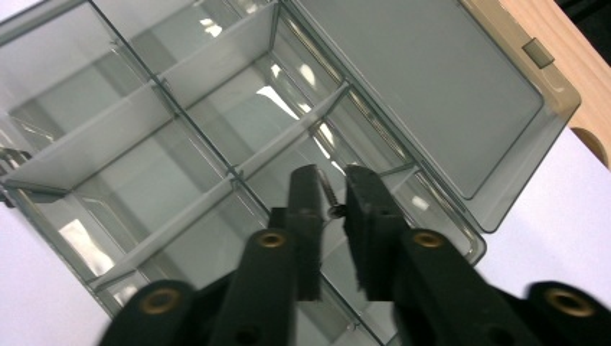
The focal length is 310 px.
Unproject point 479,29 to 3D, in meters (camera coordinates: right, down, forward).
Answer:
(0.114, -0.094, 0.203)

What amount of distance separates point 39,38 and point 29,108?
3.7 centimetres

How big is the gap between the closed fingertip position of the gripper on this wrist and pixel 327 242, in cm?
6.1

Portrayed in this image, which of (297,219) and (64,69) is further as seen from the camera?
(64,69)

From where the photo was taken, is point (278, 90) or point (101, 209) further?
point (278, 90)

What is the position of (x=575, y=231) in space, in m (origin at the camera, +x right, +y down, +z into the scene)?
(0.173, 0.037, 0.197)

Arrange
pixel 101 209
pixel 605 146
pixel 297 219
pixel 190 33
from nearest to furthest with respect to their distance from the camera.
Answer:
pixel 297 219 → pixel 101 209 → pixel 190 33 → pixel 605 146

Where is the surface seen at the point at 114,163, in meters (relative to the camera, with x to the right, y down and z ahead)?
(-0.092, -0.005, 0.152)

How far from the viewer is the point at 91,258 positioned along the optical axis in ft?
0.474

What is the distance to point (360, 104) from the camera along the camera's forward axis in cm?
14.4

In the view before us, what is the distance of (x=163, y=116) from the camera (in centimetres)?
15.0

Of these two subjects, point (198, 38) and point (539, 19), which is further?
point (539, 19)

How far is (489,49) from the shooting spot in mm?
202

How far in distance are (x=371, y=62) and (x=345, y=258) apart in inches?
4.48

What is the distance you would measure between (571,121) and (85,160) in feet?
1.039

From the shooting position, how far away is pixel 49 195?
133mm

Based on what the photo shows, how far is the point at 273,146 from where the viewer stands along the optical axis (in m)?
0.132

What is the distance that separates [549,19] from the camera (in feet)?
0.804

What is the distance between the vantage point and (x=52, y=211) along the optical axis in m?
0.145

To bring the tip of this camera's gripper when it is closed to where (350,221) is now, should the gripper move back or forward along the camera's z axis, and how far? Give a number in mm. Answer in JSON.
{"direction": "back", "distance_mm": 24}

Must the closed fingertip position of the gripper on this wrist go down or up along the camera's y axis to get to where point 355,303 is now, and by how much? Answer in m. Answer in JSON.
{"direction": "down", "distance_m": 0.060}

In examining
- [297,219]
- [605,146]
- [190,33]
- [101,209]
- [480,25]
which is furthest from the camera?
[605,146]

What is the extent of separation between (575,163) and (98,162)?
280mm

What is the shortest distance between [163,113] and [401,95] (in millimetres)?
131

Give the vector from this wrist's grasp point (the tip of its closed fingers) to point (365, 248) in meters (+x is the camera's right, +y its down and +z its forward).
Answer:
(0.006, 0.010, -0.035)

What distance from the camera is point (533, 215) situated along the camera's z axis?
0.634ft
